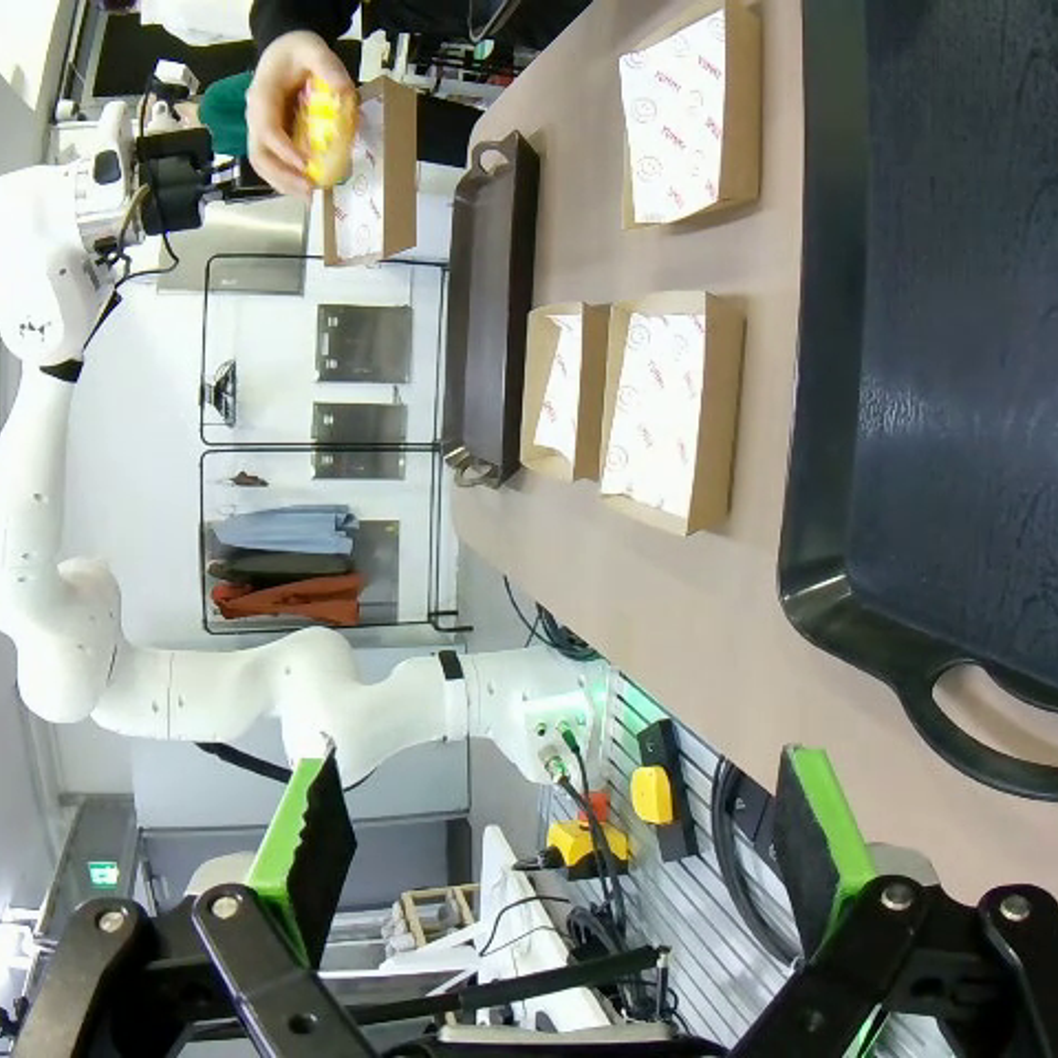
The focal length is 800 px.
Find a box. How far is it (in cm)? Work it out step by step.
Position in the image: (668, 435)
Endpoints: (663, 529), (679, 291)
Size in pixels = √((679 - 663)² + (529 - 291)²) = 239 px
Actual size ≈ 14.9 cm
Distance = focal length × actual size / size in pixels = 800 × 14.9 / 239 = 49.9 cm
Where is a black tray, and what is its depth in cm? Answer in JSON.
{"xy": [474, 397], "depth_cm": 96.9}
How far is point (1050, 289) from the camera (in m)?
0.24
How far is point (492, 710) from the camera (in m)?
0.98
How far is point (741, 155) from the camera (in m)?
0.41
